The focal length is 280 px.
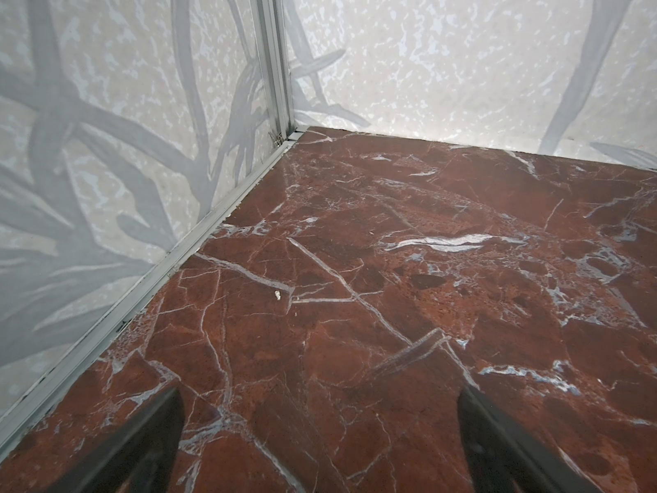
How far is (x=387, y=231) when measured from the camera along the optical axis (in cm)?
27.0

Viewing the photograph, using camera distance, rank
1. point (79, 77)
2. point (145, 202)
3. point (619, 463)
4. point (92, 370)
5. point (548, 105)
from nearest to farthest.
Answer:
point (619, 463), point (92, 370), point (79, 77), point (145, 202), point (548, 105)

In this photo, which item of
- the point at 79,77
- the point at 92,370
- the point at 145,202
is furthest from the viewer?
the point at 145,202

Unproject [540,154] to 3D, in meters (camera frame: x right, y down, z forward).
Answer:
(0.290, -0.118, 0.387)

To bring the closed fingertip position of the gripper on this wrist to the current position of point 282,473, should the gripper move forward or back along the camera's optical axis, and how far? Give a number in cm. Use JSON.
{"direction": "forward", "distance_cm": 5.1}

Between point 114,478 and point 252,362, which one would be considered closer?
point 114,478

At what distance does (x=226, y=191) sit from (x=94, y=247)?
182 mm

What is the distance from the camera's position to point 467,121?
0.394m

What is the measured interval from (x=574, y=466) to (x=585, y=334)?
0.085 meters

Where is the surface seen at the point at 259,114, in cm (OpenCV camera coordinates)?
(-11.1, -19.7, 43.6)

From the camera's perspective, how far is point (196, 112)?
12.89 inches

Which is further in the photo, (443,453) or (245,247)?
(245,247)

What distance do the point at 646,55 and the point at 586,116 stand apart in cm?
6.3

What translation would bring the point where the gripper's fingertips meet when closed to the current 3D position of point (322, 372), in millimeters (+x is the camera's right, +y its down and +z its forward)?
(-1, 27, 86)

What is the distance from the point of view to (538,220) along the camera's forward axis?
27.2cm

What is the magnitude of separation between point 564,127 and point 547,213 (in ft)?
0.528

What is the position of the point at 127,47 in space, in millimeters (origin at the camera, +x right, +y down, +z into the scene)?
(-183, -169, 244)

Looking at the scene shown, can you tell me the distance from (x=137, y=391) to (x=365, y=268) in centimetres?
18.3

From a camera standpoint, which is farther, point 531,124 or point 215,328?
point 531,124

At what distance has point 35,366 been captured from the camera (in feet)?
0.740

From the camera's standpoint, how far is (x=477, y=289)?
22.1cm

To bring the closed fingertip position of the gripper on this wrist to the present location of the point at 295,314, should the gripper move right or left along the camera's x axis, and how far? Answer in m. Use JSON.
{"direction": "left", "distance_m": 0.023}

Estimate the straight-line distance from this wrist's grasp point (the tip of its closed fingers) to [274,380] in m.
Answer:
0.095

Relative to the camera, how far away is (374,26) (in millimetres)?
362

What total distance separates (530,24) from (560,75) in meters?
0.067

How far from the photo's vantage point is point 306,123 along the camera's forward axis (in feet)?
1.576

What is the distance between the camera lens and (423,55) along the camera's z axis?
0.364 metres
